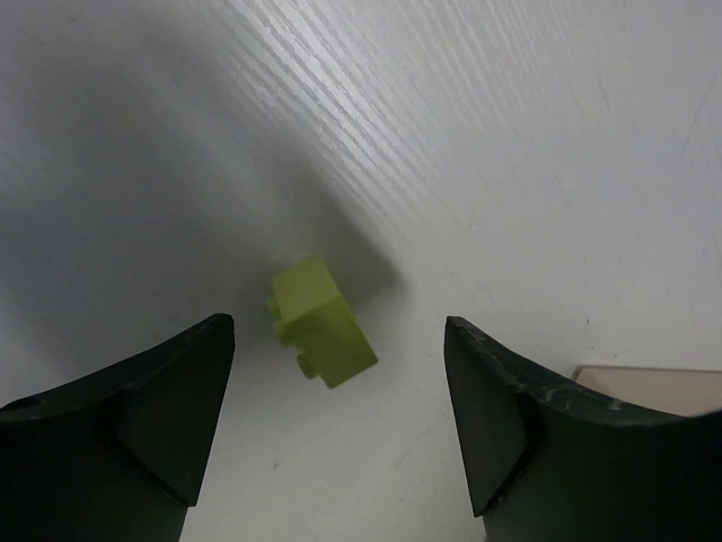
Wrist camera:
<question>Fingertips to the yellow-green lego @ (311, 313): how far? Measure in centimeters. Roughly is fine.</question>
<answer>I estimate 2 cm.</answer>
